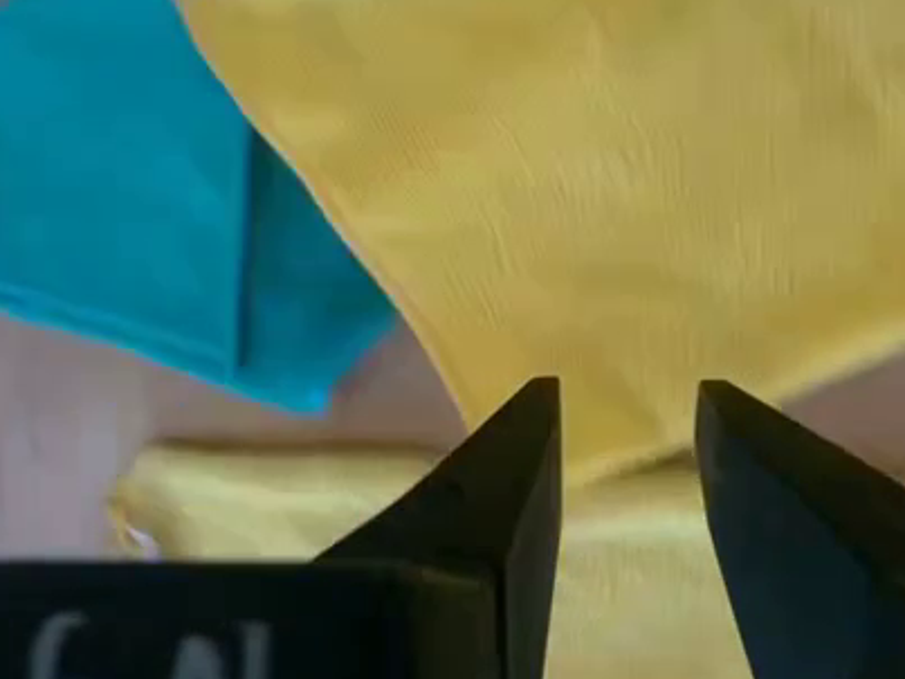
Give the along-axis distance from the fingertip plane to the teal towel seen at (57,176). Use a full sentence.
Only counting the approach direction, the teal towel seen at (57,176) is forward of the fingertip plane by 16.8 cm.
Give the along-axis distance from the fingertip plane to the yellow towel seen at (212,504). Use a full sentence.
Only counting the approach direction, the yellow towel seen at (212,504) is forward of the fingertip plane by 14.8 cm.
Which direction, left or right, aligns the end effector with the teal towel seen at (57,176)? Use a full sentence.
To reach the teal towel seen at (57,176), the hand has to go left.
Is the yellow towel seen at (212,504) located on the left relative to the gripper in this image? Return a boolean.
true
